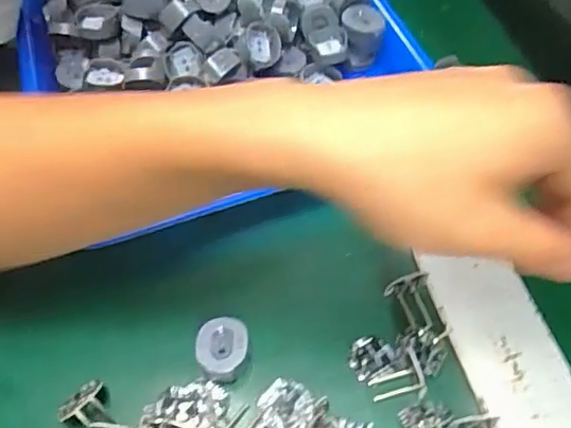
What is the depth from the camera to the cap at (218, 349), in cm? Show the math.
Opposite edges: (222, 316), (222, 382)
Actual size parallel to the image plane ≈ 3.2 cm
Size in pixels = 382 - 316 = 66 px
Focal length ≈ 600 px
Depth = focal length · actual size / size in pixels = 600 · 3.2 / 66 = 29.1 cm
